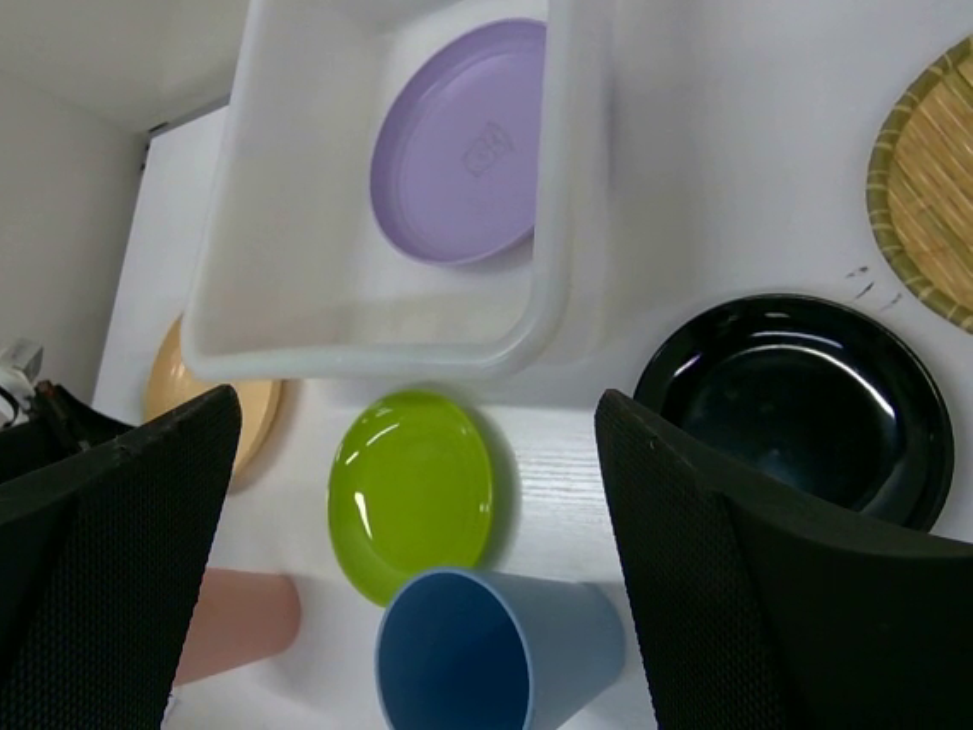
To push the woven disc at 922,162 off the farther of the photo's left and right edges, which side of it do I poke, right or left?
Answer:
right
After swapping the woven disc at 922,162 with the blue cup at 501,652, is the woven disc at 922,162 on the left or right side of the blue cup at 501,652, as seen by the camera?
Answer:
left
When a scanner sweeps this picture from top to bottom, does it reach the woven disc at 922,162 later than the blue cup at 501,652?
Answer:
no
